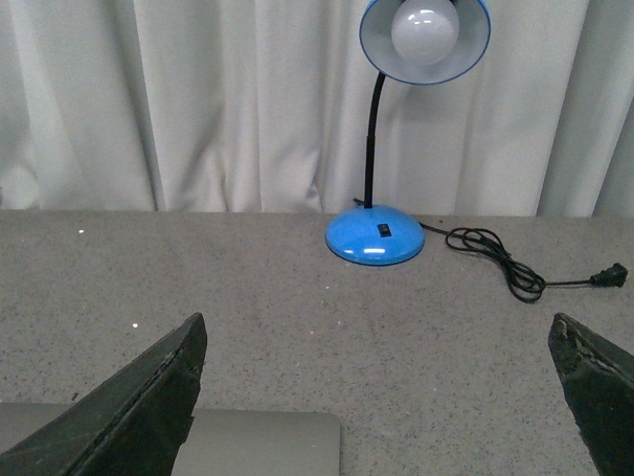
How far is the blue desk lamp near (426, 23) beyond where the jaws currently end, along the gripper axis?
approximately 324 mm
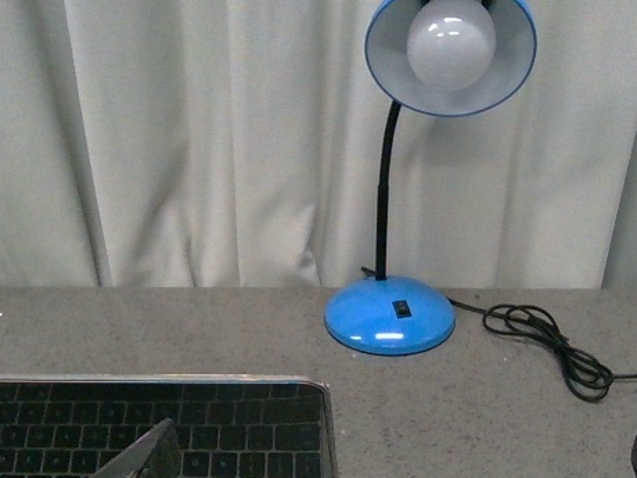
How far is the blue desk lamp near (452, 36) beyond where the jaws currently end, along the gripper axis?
approximately 329 mm
